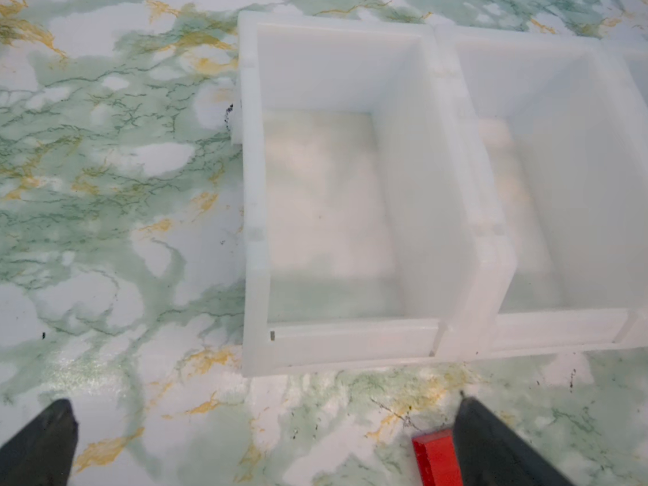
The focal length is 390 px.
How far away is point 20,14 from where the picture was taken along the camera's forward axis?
243 mm

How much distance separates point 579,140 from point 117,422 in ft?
1.083

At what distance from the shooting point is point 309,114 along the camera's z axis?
288 mm

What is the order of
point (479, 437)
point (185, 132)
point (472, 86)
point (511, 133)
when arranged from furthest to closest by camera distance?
point (511, 133), point (472, 86), point (185, 132), point (479, 437)

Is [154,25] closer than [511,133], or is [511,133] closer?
[154,25]

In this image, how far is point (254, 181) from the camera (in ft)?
0.587

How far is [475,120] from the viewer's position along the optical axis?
0.747ft

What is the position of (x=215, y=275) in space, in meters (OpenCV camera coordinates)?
(-0.069, 0.018, 0.240)

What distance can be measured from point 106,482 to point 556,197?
0.330 meters

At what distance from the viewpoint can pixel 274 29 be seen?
8.25 inches

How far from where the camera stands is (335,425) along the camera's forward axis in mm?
240

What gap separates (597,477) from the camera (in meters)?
0.280

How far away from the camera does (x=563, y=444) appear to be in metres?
0.279

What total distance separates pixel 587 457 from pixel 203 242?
0.266 meters

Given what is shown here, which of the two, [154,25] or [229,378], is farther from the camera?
[154,25]

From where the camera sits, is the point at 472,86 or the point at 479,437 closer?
the point at 479,437

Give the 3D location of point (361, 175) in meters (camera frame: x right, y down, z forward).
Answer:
(0.025, -0.047, 0.288)

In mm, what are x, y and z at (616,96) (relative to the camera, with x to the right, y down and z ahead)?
(178, -87, 266)

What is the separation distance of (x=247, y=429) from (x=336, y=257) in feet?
0.363

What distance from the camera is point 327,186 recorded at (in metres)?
0.278

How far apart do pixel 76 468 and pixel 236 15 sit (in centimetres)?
31.0

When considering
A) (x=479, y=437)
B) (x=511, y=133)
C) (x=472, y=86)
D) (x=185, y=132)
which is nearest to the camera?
(x=479, y=437)

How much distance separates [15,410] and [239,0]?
31.2cm
